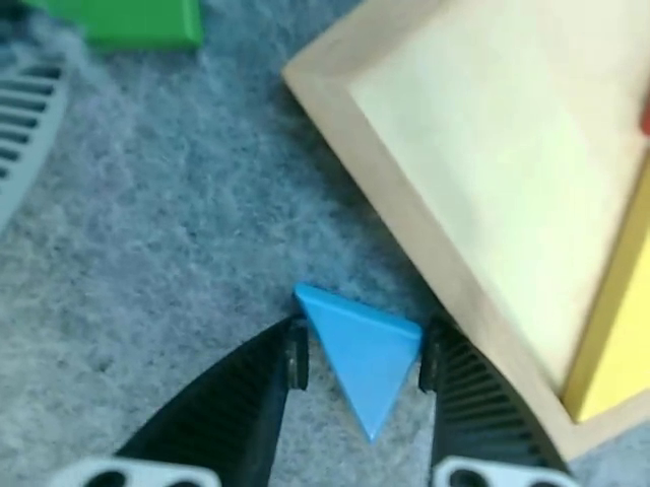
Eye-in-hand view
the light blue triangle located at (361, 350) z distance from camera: 11.4 centimetres
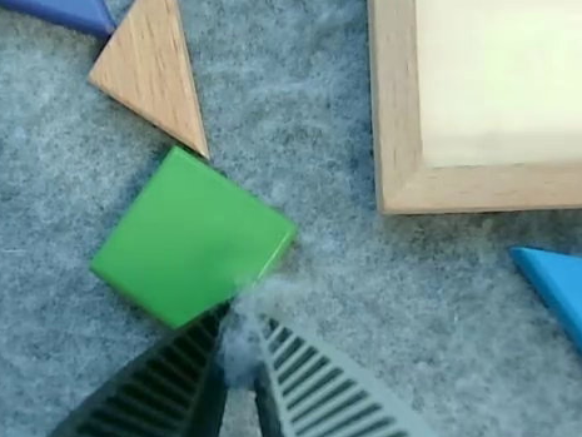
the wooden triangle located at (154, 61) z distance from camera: 13.4 centimetres
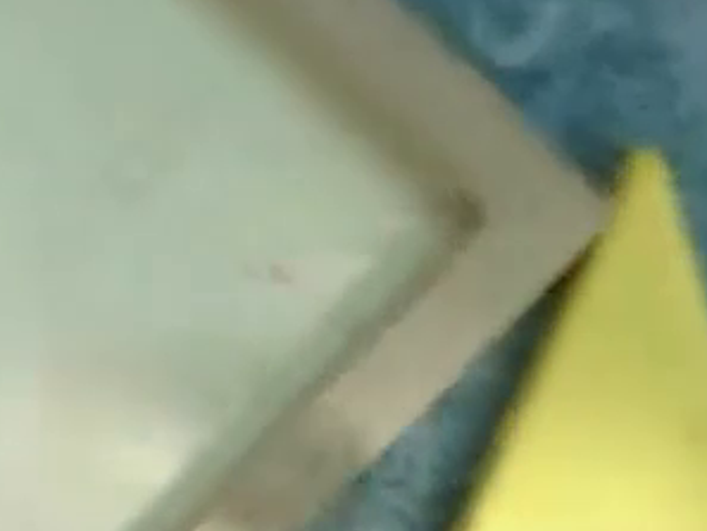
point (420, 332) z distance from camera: 11.8 centimetres
